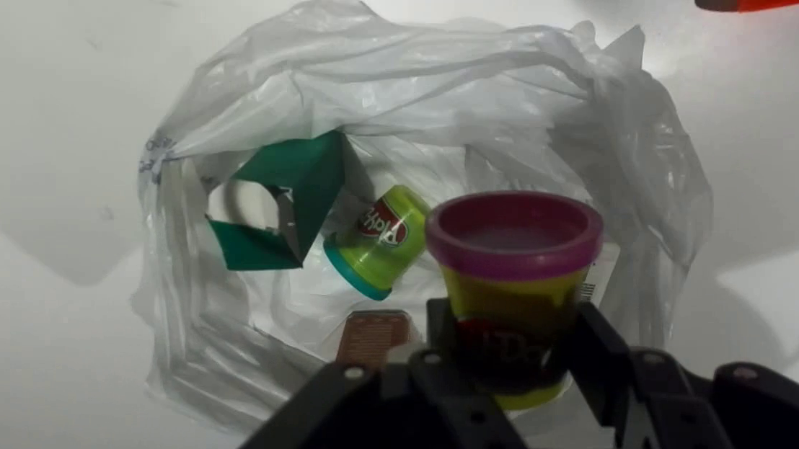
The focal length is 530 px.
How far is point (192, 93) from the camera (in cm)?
24.1
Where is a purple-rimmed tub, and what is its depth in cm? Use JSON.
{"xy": [518, 296], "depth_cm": 13.3}
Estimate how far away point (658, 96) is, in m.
0.229
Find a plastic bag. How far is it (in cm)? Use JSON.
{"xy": [377, 79], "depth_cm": 25.4}
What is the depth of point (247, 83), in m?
0.244
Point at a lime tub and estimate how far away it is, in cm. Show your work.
Location: (386, 237)
Opposite edges: (345, 279), (423, 201)
Apparent size = sqrt((423 - 345)**2 + (279 - 201)**2) = 110 px
Physical size ~ 6.4 cm
Distance from the camera = focal length * physical size / apparent size = 530 * 6.4 / 110 = 30.8 cm
